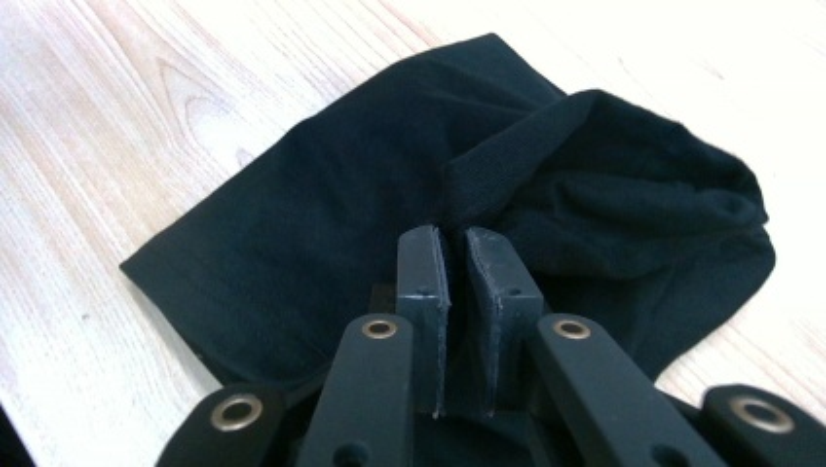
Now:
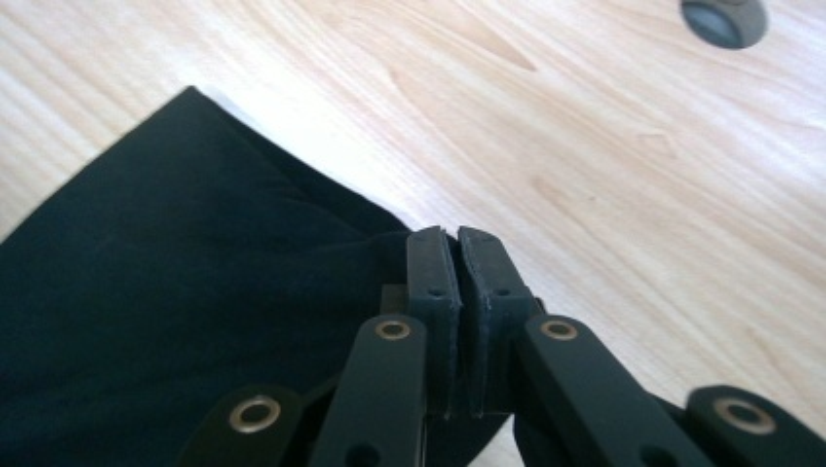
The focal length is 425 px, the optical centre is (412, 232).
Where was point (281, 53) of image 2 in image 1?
[536, 27]
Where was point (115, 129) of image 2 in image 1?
[414, 50]
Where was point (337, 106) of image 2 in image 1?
[580, 71]
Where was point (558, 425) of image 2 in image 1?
on the gripper
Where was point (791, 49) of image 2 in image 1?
out of view
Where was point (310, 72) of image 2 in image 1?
[559, 45]
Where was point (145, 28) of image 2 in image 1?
out of view
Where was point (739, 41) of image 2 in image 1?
out of view
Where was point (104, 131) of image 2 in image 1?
[405, 49]
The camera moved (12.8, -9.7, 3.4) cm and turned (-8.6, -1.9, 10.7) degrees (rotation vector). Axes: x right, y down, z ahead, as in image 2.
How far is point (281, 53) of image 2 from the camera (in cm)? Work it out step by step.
In image 1: (536, 27)
Lens distortion: small
With the camera's turn undone = (536, 27) rotated by (8.6, 1.9, -10.7) degrees = (513, -85)
Parallax in x = 513 - 281 = 232 px
Pixels from centre = 513 - 412 = 101 px
Depth = (focal length × move right - pixels from centre × move ahead) / parallax = (425 × 12.8 - 101 × 3.4) / 232 = (5440 - 343.4) / 232 = 5096.6 / 232 = 22.0 cm
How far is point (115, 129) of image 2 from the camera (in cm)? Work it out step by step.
In image 1: (414, 50)
Lens distortion: small
With the camera's turn undone = (414, 50) rotated by (8.6, 1.9, -10.7) degrees = (386, -29)
Parallax in x = 386 - 115 = 271 px
Pixels from centre = 386 - 412 = -26 px
Depth = (focal length × move right - pixels from centre × move ahead) / parallax = (425 × 12.8 - (-26) × 3.4) / 271 = (5440 - (-88.4)) / 271 = 5528.4 / 271 = 20.4 cm
